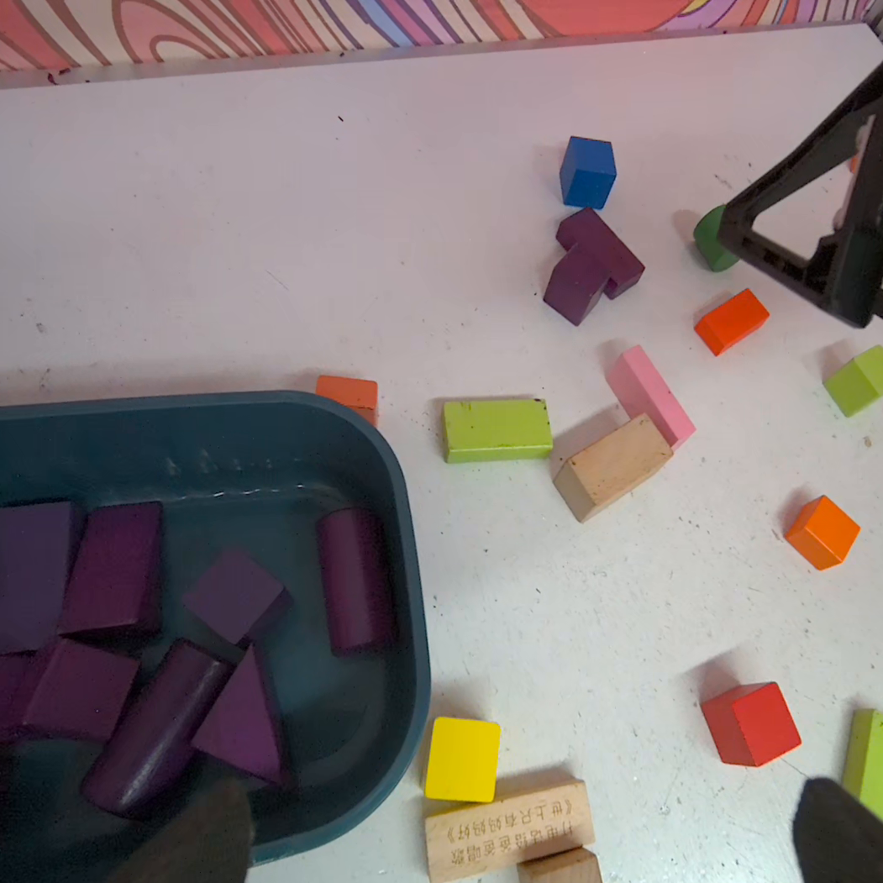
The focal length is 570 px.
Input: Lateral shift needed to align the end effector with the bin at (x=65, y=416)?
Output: 17.5 cm left
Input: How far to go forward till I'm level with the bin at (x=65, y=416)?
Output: 14.4 cm
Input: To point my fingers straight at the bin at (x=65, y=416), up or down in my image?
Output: Up
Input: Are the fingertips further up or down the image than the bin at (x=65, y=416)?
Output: Down
